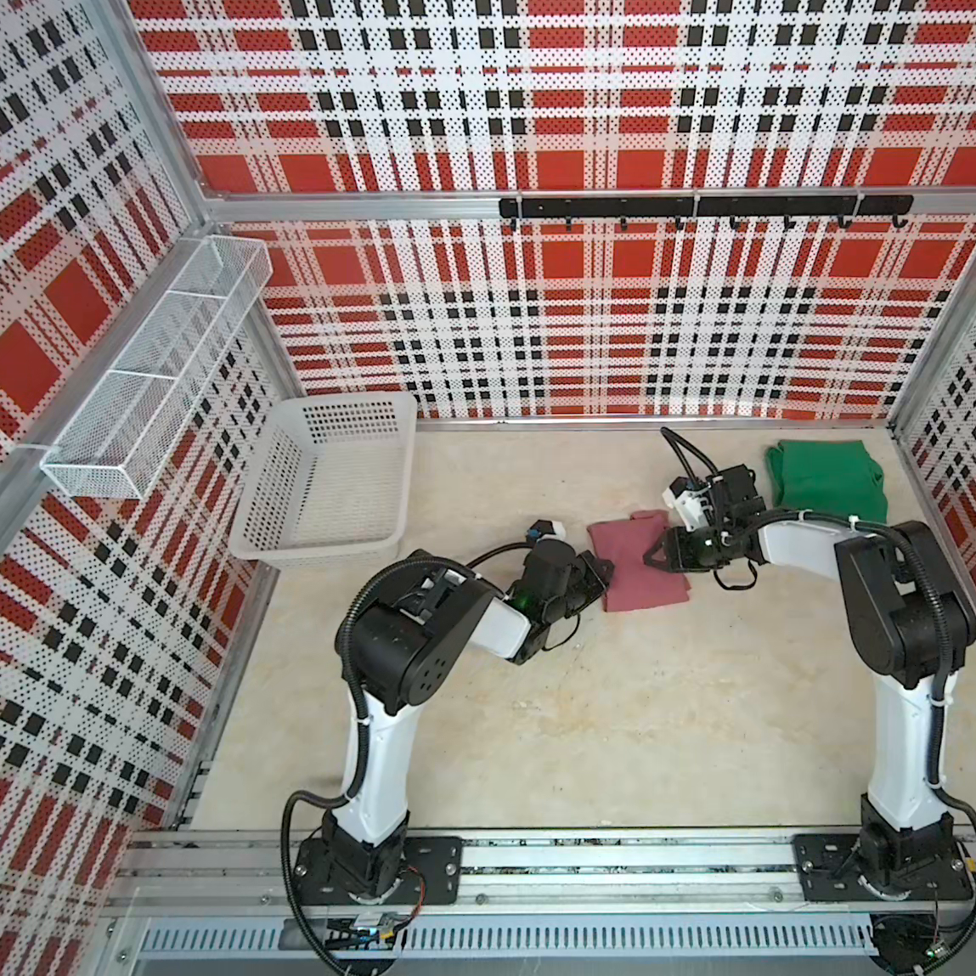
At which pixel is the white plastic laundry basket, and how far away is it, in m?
(327, 479), 1.150 m
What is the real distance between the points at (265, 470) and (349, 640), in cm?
62.9
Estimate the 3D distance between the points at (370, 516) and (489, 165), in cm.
60.0
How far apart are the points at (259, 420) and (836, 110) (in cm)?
102.5
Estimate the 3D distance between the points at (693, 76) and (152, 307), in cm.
74.5
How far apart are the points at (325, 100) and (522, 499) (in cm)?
65.5
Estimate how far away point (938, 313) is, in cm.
108.1
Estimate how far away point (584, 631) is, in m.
0.96
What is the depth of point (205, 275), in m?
0.93
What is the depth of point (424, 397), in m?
1.25
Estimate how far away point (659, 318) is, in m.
1.11
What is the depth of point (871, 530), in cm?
62.8
